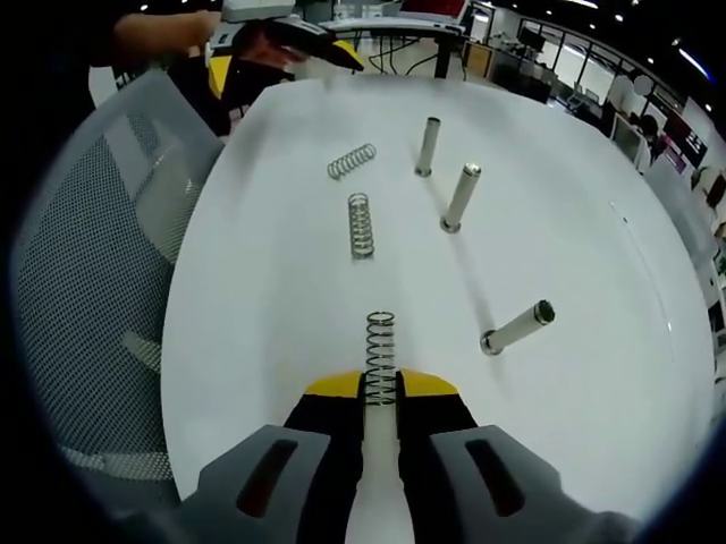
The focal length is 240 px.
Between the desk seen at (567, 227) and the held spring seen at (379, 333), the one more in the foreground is the held spring.
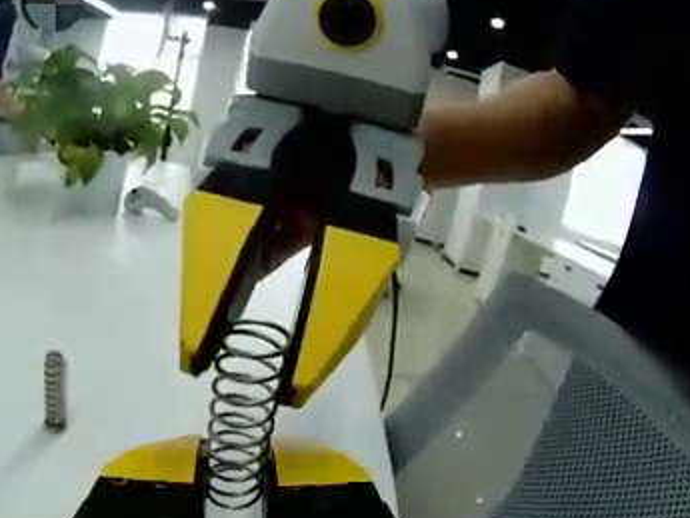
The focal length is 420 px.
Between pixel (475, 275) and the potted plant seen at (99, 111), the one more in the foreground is the potted plant seen at (99, 111).
